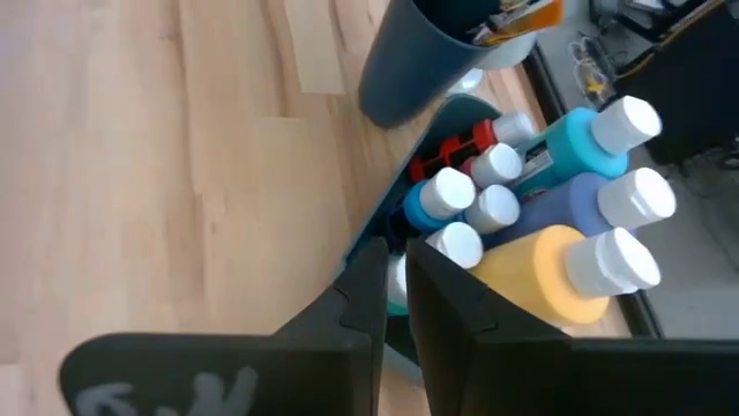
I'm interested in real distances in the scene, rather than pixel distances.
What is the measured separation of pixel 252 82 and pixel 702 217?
262.3 centimetres

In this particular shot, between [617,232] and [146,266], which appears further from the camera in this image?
[146,266]

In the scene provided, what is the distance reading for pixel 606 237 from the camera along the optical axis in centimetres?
16.5

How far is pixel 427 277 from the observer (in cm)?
8.3

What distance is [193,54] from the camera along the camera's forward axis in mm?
304

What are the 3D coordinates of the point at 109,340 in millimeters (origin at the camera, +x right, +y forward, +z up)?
(-24, 35, -12)

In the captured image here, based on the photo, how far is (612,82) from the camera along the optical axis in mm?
2151

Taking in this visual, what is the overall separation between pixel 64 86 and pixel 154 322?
17.7cm

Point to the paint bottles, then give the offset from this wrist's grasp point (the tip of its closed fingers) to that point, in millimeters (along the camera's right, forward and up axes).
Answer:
(554, 266), offset (79, 68, -8)

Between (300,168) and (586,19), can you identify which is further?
(586,19)

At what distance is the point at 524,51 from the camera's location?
347 millimetres

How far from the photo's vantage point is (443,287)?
7.5 cm

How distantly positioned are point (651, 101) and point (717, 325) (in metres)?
1.165

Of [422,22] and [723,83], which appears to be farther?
[723,83]

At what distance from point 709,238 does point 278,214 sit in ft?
8.480

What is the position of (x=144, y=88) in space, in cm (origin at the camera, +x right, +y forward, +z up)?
(-16.6, 27.9, 9.1)

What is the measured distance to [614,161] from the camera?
22.0 cm

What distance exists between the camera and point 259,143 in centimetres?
29.7
